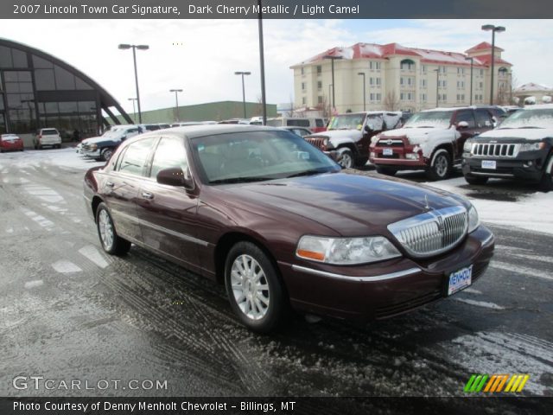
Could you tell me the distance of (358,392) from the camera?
2.80 metres

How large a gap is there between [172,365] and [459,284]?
6.84 ft

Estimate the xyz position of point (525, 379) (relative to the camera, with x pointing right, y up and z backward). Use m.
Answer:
(1.53, -1.06, -2.86)

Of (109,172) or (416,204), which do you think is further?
(109,172)

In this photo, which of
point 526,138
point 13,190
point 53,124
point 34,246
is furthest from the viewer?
point 53,124

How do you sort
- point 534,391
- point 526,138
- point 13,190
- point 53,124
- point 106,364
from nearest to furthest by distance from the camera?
point 534,391 < point 106,364 < point 526,138 < point 13,190 < point 53,124

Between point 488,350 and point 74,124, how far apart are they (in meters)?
50.7

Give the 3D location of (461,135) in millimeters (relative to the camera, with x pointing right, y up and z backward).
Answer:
(4871, 1896, -12203)

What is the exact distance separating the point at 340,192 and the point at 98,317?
2355mm

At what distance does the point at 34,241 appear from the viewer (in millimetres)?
6914

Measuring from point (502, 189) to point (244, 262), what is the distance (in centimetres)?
830

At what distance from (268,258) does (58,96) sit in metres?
50.7

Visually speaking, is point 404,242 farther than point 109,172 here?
No

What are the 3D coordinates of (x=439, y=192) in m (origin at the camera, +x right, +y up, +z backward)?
(1.38, 0.13, -3.94)

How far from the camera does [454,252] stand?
3.40 metres

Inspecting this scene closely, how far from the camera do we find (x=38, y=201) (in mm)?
10742

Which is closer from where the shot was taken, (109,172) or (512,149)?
(109,172)

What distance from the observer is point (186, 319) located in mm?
3928

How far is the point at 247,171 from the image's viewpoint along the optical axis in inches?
167

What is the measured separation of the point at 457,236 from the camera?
3484 mm

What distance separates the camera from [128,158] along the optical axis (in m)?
5.46

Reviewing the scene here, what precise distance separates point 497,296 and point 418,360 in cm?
149

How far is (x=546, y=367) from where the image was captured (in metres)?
2.97
